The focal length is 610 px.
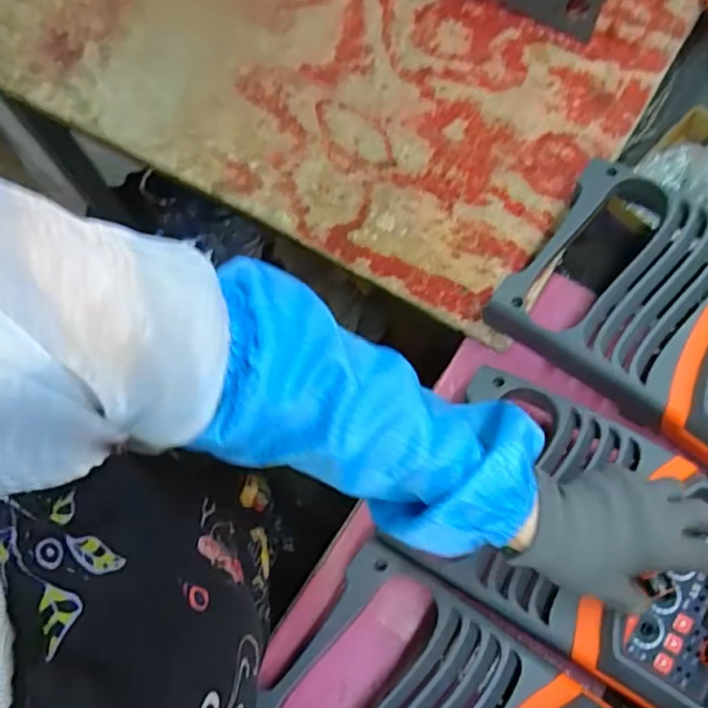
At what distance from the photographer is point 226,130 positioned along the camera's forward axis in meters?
0.79

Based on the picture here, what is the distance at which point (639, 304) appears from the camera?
56.2 centimetres

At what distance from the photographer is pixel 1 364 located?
21.8cm

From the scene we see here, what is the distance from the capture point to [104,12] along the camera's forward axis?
90.5cm

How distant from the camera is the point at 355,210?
73.0 cm

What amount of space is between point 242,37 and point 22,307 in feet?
2.41

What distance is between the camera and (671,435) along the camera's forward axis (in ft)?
1.75

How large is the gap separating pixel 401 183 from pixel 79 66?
0.42m

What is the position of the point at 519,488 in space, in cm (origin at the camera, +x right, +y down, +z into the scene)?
(10.2, 8.3, 35.4)

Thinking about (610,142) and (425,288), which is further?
(610,142)

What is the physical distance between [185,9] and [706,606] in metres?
0.93

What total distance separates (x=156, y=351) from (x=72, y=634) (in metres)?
0.11

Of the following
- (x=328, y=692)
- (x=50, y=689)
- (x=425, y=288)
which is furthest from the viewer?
(x=425, y=288)

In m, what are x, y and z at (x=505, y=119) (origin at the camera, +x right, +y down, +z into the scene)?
(0.191, -0.280, 0.774)

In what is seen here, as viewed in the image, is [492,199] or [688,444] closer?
[688,444]

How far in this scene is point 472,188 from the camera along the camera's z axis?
28.73 inches

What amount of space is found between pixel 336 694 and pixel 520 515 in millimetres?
277

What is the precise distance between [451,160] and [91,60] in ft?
1.50

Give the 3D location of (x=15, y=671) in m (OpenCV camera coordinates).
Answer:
(-0.105, 0.100, 0.189)

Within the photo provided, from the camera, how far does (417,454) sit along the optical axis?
34.3cm

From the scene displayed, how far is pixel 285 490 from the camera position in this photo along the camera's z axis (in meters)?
0.62

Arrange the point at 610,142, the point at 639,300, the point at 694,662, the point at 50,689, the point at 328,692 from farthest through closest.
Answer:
the point at 610,142
the point at 639,300
the point at 328,692
the point at 694,662
the point at 50,689

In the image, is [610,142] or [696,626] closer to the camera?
[696,626]
